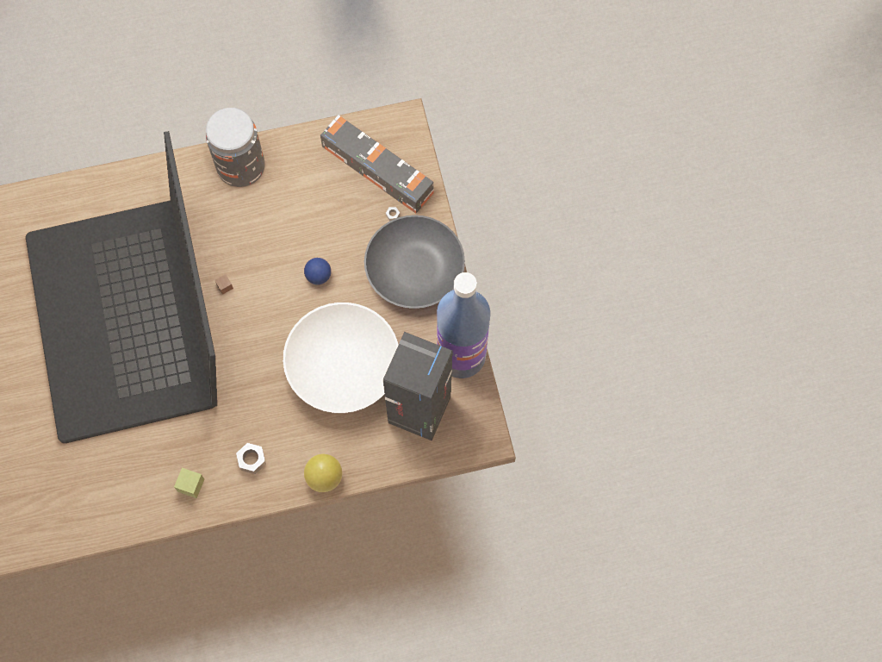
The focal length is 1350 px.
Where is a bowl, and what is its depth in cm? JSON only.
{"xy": [413, 261], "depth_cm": 213.2}
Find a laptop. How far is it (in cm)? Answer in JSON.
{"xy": [123, 318], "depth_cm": 208.8}
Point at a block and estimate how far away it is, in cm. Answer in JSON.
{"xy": [224, 284], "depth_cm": 210.1}
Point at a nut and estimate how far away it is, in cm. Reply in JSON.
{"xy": [245, 452], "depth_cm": 201.5}
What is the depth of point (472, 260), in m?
2.862
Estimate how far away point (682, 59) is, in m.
3.028
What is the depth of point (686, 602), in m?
2.620
